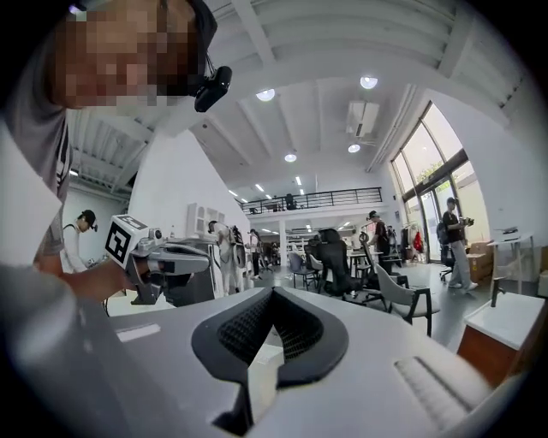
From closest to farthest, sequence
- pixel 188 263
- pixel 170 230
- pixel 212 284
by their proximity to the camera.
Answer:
pixel 188 263
pixel 212 284
pixel 170 230

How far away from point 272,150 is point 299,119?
2.314 metres

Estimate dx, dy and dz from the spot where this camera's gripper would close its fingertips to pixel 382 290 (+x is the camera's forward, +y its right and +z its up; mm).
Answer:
(724, 919, -522)

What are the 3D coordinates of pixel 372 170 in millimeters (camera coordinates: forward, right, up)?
(5589, 5124, 2728)

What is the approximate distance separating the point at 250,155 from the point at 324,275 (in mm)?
6955

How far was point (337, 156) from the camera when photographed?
6.046m

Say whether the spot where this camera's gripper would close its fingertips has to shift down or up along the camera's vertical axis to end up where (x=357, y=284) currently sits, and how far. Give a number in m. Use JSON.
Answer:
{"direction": "down", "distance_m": 0.729}

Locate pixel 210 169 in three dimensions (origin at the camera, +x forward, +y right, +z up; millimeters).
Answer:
(3237, -1780, 1466)

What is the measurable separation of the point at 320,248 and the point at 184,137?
11.399ft

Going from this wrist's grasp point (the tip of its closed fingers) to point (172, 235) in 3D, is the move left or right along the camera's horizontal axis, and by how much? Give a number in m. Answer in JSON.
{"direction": "left", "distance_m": 1.630}

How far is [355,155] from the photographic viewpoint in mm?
5691

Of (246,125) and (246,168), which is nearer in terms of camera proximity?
(246,125)

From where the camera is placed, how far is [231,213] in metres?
4.129

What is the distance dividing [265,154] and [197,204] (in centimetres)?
541.4

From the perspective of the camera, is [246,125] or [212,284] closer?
[212,284]

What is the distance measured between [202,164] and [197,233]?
1780mm

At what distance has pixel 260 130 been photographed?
507.2 centimetres

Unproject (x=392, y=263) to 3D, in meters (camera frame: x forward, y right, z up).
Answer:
(1.330, 1.579, -0.554)

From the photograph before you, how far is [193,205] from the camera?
2515mm

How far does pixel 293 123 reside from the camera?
186.64 inches

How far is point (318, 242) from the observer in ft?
5.875

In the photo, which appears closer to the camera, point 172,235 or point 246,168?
point 172,235

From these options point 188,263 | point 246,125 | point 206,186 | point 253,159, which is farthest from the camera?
point 253,159

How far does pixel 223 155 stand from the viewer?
616.8cm

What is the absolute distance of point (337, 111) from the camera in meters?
3.728

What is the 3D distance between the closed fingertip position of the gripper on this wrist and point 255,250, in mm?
3725

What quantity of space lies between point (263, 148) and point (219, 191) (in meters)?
4.035
